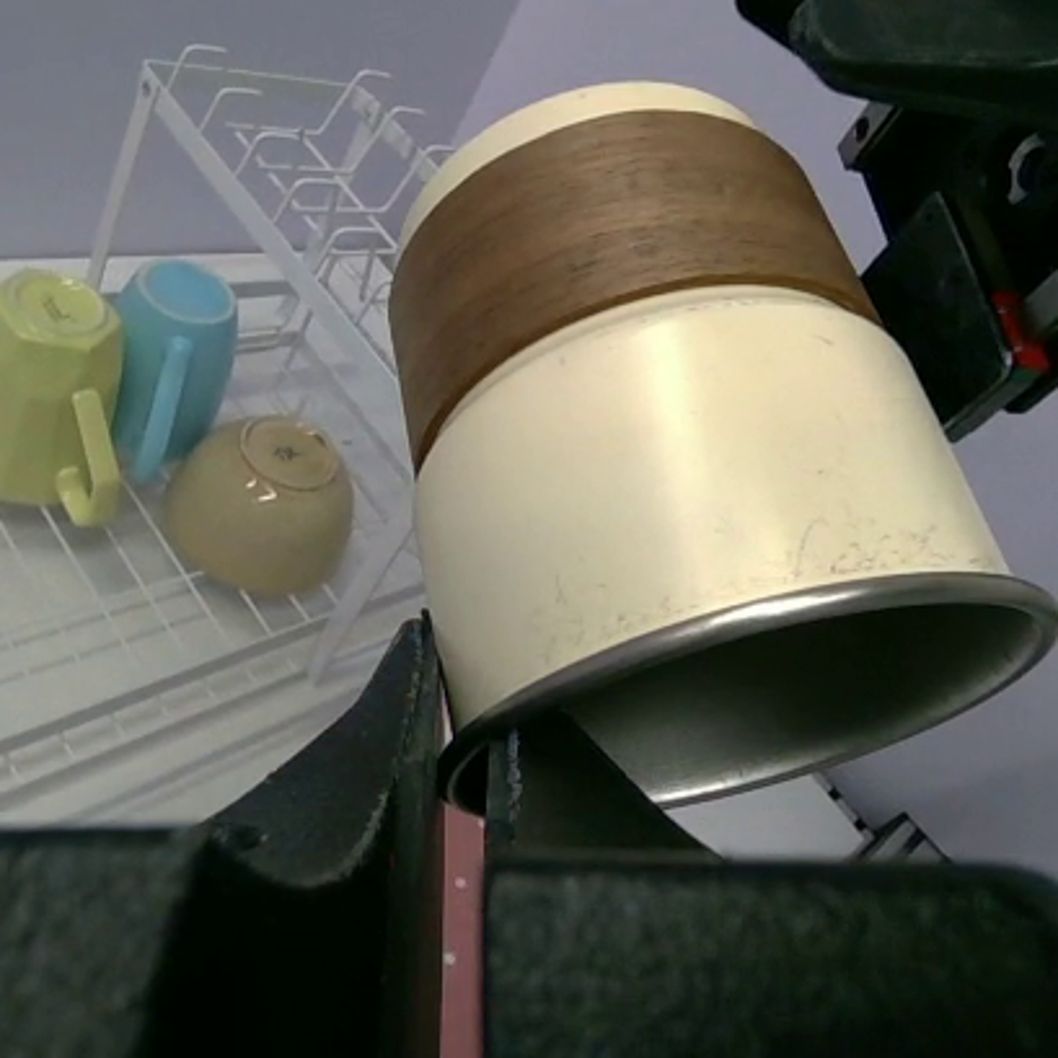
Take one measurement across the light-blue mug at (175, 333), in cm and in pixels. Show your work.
Real size ≈ 11.7 cm
Endpoints: (173, 459), (177, 260)
Size in pixels = √((177 - 173)² + (459 - 260)²) = 199 px
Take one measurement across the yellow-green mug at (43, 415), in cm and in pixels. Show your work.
Real size ≈ 12.5 cm
Endpoints: (23, 503), (76, 281)
Size in pixels = √((76 - 23)² + (503 - 281)²) = 228 px
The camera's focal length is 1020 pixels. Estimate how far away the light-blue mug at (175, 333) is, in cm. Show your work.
Depth = focal length × real size / size in pixels = 1020 × 11.7 / 199 = 60.0 cm
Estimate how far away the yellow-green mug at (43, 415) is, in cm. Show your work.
Depth = focal length × real size / size in pixels = 1020 × 12.5 / 228 = 55.9 cm
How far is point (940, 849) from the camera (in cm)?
79.0
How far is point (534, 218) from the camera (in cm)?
13.0
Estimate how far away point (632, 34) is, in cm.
81.1
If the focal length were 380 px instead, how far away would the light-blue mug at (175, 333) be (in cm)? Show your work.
Depth = focal length × real size / size in pixels = 380 × 11.7 / 199 = 22.3 cm
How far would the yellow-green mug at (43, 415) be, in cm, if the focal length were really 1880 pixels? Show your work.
Depth = focal length × real size / size in pixels = 1880 × 12.5 / 228 = 103.1 cm
